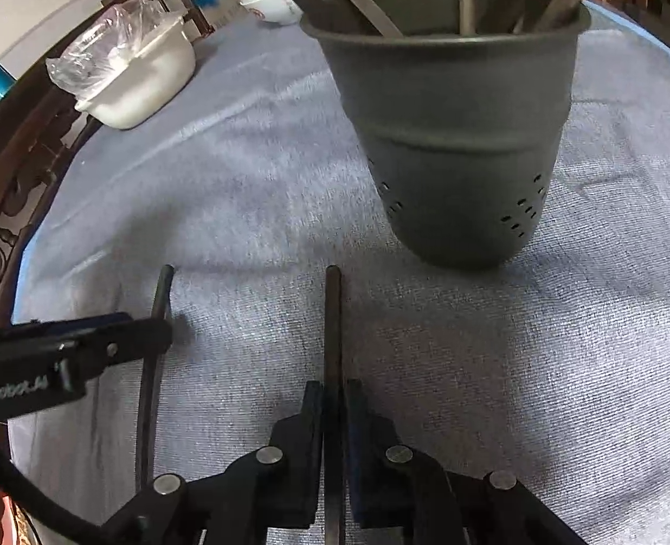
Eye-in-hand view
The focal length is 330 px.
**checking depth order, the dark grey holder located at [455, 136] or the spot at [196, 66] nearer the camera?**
The dark grey holder located at [455, 136].

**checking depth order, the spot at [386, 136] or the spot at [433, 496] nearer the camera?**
The spot at [433, 496].

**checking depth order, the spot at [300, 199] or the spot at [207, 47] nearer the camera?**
The spot at [300, 199].

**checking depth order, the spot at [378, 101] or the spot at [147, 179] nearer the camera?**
The spot at [378, 101].

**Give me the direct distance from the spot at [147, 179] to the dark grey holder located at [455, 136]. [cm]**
28.2 cm.

